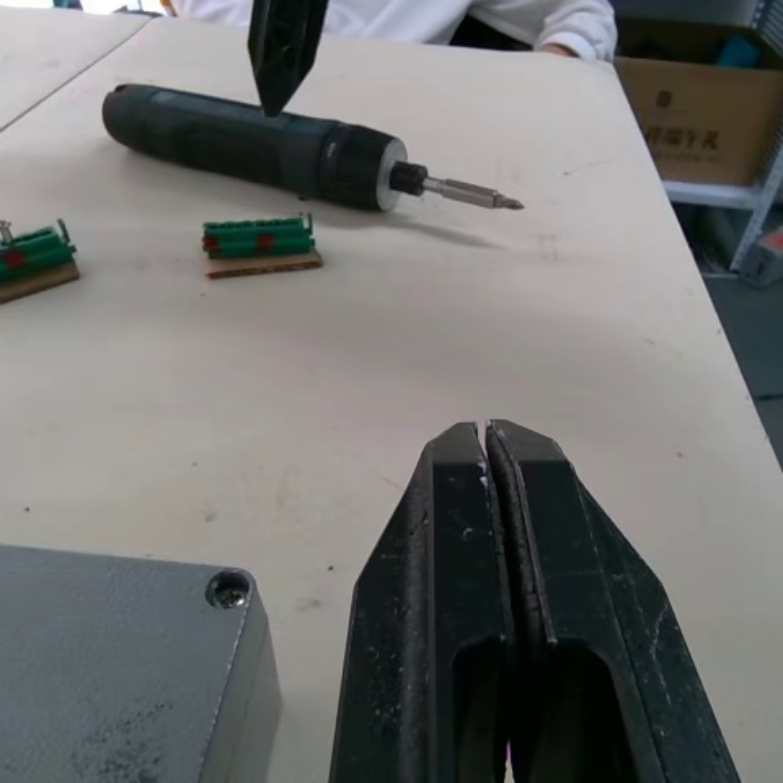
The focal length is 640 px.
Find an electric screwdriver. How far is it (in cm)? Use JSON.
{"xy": [335, 162], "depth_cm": 31.2}
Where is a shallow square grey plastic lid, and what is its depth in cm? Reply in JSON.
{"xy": [56, 667], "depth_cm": 10.4}
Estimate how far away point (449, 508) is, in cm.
7.0
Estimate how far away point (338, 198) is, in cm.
32.4
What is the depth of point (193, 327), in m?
0.25
